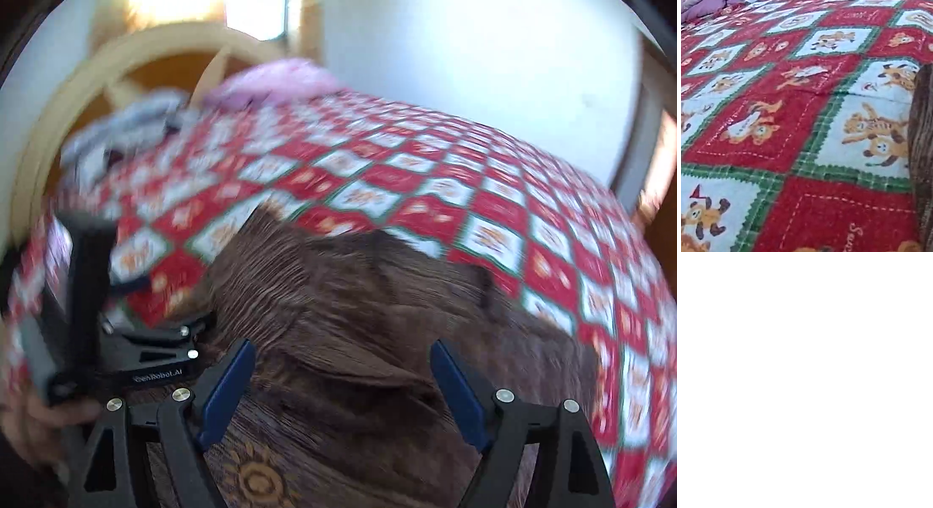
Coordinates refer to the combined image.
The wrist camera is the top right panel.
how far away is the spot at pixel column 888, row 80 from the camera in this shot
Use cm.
It's about 22.6 cm away.
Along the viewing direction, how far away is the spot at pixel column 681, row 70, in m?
Roughly 0.420 m from the viewpoint.
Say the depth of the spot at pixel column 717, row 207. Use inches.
5.9 in, roughly.
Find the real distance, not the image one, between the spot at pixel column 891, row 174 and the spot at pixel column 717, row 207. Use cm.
I get 9.9 cm.
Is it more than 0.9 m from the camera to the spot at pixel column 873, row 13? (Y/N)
N
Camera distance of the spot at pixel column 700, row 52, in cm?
About 47.5 cm from the camera.
